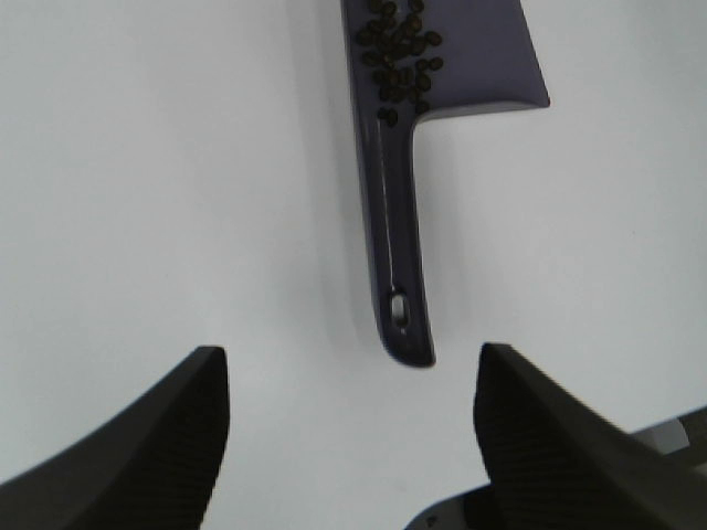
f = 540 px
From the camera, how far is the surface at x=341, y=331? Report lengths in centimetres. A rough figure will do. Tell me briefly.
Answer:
Somewhere near 33 centimetres.
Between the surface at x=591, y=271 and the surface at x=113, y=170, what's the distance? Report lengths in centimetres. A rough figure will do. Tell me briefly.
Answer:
Looks like 29 centimetres.
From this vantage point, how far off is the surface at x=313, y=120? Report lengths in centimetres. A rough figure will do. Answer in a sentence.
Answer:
It's about 33 centimetres away.
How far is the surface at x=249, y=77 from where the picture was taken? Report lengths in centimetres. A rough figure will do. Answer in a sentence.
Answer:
It's 32 centimetres away.
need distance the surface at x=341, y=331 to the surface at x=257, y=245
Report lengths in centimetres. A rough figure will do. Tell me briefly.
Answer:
Roughly 7 centimetres in a straight line.
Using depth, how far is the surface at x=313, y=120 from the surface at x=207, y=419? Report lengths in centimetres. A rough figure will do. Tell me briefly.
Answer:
About 25 centimetres.
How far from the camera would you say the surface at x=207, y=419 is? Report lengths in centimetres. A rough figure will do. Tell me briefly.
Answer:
Estimated at 10 centimetres.
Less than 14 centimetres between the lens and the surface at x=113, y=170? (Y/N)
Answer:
N
